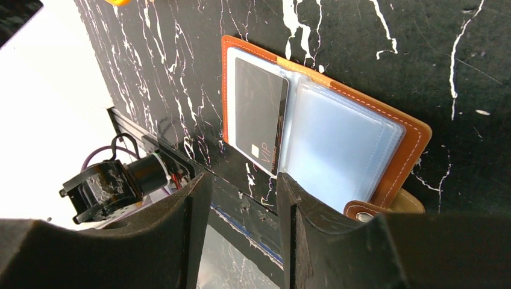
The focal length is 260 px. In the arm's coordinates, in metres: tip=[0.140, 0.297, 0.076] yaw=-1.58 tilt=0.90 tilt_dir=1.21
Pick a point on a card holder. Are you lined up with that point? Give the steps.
Card holder: pixel (350, 144)
Spot straight below the gripper: (303, 144)
Offset right in the picture ≈ 0.033 m
Offset up in the picture ≈ 0.017 m
Picture right, in the arm's axes = (cos(yaw), sin(yaw)) = (cos(-1.58), sin(-1.58)) = (-0.009, -1.000)
Picture up, in the arm's axes = (-sin(yaw), cos(yaw)) = (1.000, -0.009)
Move = offset right × picture right + offset up × picture up = 0.033 × (-0.009, -1.000) + 0.017 × (1.000, -0.009) = (0.017, -0.033) m
New position = tip + move = (0.140, 0.297) + (0.017, -0.033) = (0.157, 0.264) m
Distance to move = √(0.017² + (-0.033)²) = 0.037 m
Lined up (within 0.02 m)? 0.037 ≥ 0.02, so no
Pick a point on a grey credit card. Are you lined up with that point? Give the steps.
Grey credit card: pixel (261, 87)
Spot straight below the gripper: (303, 144)
Offset right in the picture ≈ -0.040 m
Offset up in the picture ≈ 0.030 m
Picture right, in the arm's axes = (cos(yaw), sin(yaw)) = (cos(-1.58), sin(-1.58)) = (-0.009, -1.000)
Picture up, in the arm's axes = (-sin(yaw), cos(yaw)) = (1.000, -0.009)
Move = offset right × picture right + offset up × picture up = -0.040 × (-0.009, -1.000) + 0.030 × (1.000, -0.009) = (0.030, 0.040) m
New position = tip + move = (0.140, 0.297) + (0.030, 0.040) = (0.170, 0.337) m
Distance to move = √(0.030² + 0.040²) = 0.050 m
Lined up (within 0.02 m)? 0.050 ≥ 0.02, so no
